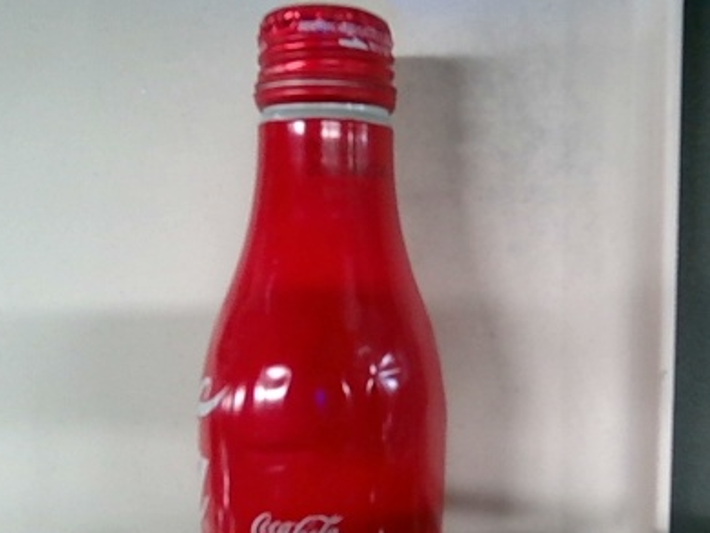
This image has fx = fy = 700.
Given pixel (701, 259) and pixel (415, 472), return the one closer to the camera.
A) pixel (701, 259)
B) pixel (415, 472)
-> B
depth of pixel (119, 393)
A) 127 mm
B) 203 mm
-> B
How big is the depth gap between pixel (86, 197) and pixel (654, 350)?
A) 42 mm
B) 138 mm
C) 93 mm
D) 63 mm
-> A
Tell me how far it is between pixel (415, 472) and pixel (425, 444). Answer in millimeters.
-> 6 mm
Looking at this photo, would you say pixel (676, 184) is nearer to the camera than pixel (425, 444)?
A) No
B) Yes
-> A
